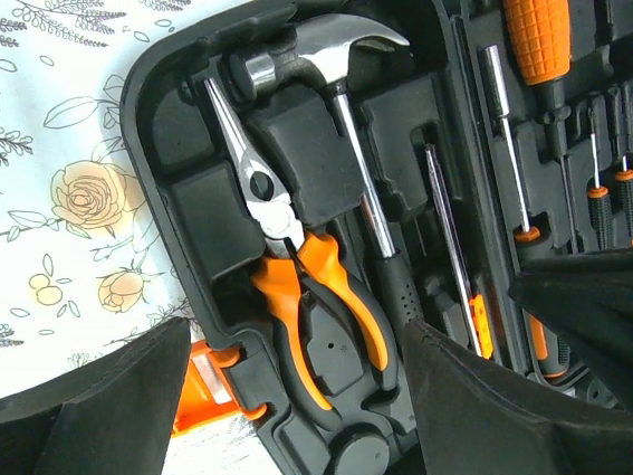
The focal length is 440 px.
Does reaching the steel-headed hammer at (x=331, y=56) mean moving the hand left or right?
right
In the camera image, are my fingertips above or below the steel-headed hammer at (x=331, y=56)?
below
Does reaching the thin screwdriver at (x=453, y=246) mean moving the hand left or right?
right
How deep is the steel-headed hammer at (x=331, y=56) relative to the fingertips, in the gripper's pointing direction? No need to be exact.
around 9 cm
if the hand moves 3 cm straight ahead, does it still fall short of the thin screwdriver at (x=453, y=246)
yes
